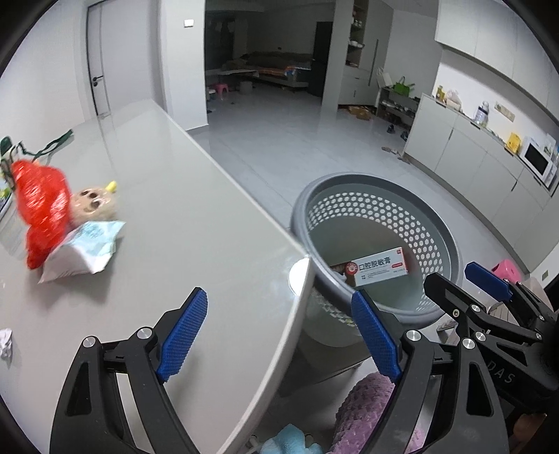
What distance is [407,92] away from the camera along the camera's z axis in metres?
2.60

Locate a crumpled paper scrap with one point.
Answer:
(5,343)

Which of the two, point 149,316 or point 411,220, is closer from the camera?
point 149,316

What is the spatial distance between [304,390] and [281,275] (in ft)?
2.50

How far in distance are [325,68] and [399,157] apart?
2.51 meters

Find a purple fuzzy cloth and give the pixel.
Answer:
[363,401]

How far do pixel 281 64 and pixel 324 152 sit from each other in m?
4.06

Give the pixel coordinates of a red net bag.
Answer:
(41, 209)

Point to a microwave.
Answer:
[535,160]

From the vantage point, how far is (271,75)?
151.28 inches

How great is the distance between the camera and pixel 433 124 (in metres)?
1.56

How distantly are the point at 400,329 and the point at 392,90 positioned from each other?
13.516 ft

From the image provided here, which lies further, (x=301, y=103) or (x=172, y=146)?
(x=301, y=103)

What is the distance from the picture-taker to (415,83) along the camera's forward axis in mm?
2406

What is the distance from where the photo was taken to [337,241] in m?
0.41

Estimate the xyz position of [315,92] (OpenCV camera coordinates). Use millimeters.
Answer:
(716, -2861, 3599)

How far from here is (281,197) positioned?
141.3 centimetres

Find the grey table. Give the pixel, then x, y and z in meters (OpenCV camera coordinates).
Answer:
(192, 209), at (-0.099, -0.028, 0.229)

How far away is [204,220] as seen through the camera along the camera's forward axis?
0.720 feet

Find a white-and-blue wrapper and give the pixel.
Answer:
[84, 251]

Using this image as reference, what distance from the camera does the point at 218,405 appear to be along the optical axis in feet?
0.35

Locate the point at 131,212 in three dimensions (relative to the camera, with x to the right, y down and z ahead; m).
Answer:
(-0.185, -0.026, 0.220)
